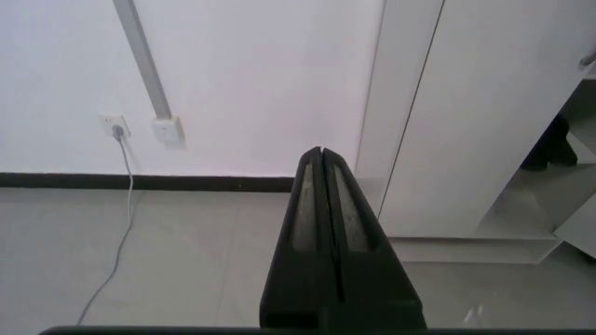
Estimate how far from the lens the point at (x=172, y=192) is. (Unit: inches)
Looks like 42.5 inches.

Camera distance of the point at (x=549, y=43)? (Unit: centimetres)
Around 45.2 centimetres.

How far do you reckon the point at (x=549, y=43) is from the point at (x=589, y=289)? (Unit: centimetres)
They're about 82.0 centimetres apart.

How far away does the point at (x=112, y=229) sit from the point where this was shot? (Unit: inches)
About 38.5 inches.

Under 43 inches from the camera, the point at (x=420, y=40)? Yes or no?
Yes.

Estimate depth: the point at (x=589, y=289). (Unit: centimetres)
Approximately 86.4 centimetres.

